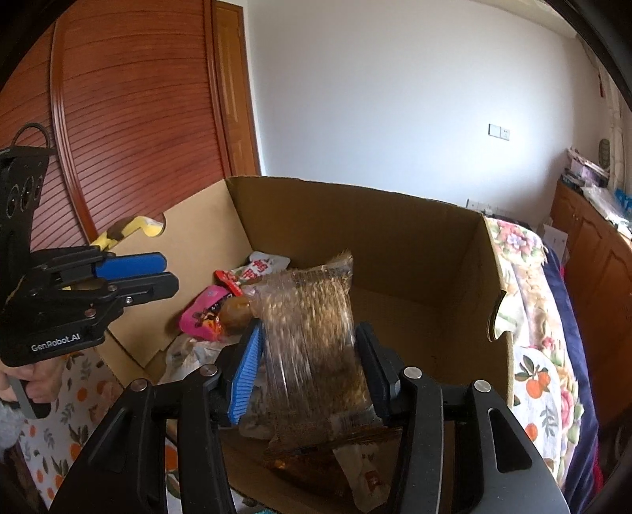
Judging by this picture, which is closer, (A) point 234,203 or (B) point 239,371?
(B) point 239,371

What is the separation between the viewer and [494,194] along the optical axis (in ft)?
4.52

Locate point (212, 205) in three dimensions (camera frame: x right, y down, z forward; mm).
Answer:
(-121, -71, 280)

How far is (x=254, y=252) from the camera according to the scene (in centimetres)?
34.0

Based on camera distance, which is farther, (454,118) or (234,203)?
(454,118)

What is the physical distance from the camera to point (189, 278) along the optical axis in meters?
0.26

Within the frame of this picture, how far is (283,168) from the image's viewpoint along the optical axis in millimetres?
2075

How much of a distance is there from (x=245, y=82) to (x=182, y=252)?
2016 mm

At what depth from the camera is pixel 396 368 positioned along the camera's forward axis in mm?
78

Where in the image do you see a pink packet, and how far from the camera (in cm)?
(203, 308), 23.7 cm

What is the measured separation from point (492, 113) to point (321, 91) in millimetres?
1270

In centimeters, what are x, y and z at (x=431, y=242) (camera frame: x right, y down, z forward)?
(11.8, -1.8, 21.3)

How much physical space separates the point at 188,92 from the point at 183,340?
3.183ft

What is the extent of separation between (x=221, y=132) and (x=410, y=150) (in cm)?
128.9

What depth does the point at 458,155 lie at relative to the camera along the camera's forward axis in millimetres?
1365

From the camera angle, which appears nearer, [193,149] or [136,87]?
[136,87]

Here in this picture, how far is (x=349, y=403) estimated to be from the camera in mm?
90

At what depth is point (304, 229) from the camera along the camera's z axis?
28.2cm
